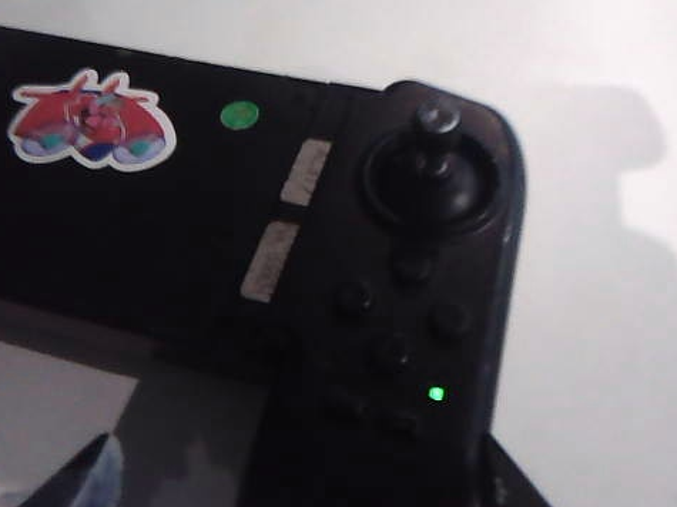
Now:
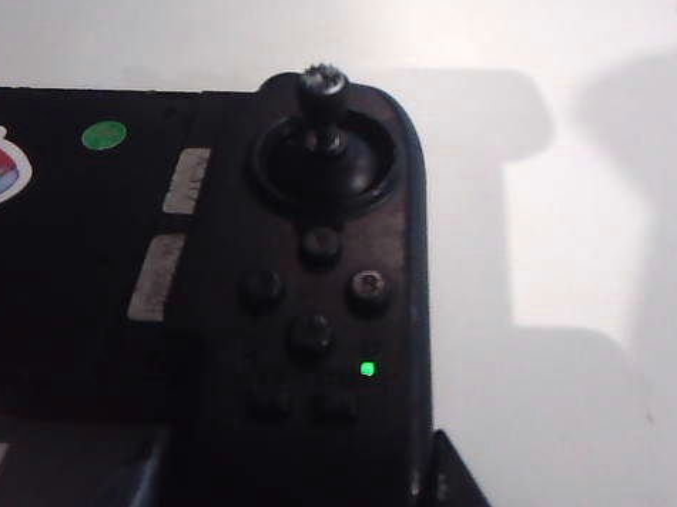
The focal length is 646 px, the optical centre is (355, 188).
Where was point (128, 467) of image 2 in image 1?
on the gripper
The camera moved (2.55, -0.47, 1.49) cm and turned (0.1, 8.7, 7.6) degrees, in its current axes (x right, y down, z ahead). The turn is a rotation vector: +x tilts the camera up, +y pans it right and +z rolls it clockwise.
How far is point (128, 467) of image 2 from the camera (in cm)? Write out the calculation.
Same point in image 1: it moves with the camera, so can't triangulate
Depth ≈ 8.6 cm
